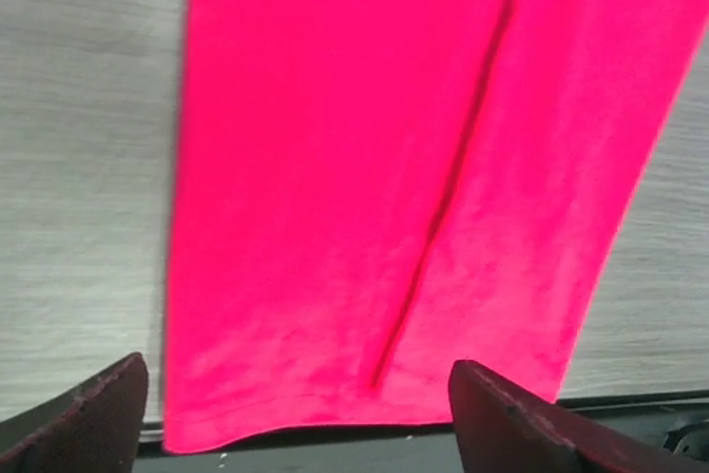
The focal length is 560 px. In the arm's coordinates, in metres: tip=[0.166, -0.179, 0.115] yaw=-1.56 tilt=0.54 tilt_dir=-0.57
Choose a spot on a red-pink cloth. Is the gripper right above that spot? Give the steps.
Red-pink cloth: pixel (417, 136)
Spot straight below the gripper: (230, 251)
Error right in the image ~ 0.082 m
Error up in the image ~ 0.043 m
Image right, in the arm's axes = (cos(yaw), sin(yaw)) = (cos(-1.56), sin(-1.56)) = (0.011, -1.000)
Image up, in the arm's axes = (-sin(yaw), cos(yaw)) = (1.000, 0.011)
Move = error right * image right + error up * image up = 0.082 * (0.011, -1.000) + 0.043 * (1.000, 0.011) = (0.044, -0.082) m
New position = tip + move = (0.166, -0.179) + (0.044, -0.082) = (0.210, -0.261) m
Distance to move = sqrt(0.044**2 + (-0.082)**2) = 0.093 m
Lined up (within 0.02 m)? 0.093 >= 0.02, so no
